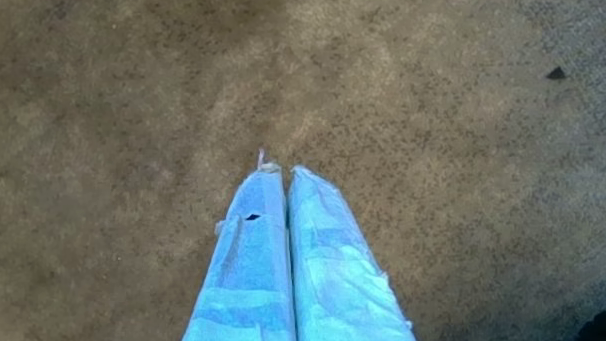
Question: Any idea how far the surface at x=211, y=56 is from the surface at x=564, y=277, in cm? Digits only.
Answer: 35.1

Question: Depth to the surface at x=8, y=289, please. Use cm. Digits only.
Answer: 52.1

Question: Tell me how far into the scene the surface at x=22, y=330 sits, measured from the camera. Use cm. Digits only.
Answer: 52.8

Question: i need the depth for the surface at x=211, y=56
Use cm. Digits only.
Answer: 51.2

